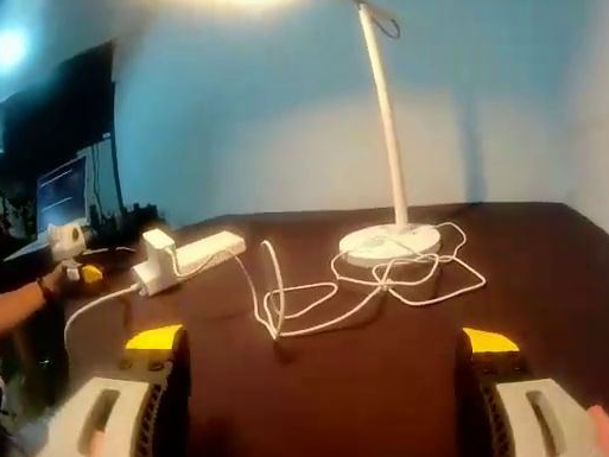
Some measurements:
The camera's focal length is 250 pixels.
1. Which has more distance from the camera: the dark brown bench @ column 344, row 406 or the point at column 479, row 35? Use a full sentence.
Comparing the point at column 479, row 35 with the dark brown bench @ column 344, row 406, the object at greater depth is the point at column 479, row 35.
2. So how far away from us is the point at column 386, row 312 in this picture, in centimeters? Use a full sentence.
From where the picture was taken, the point at column 386, row 312 is about 19.9 cm away.
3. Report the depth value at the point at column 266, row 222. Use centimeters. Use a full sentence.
The point at column 266, row 222 has a depth from the camera of 69.6 cm.
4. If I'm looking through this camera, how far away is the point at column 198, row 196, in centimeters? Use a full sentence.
The range from the camera to the point at column 198, row 196 is 110.8 cm.
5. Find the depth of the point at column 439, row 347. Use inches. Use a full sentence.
Looking through the camera, the point at column 439, row 347 is about 5.5 in away.
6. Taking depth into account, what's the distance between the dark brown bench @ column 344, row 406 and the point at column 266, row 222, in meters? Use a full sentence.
In the real scene, the dark brown bench @ column 344, row 406 and the point at column 266, row 222 are separated by 0.605 m, point to point.
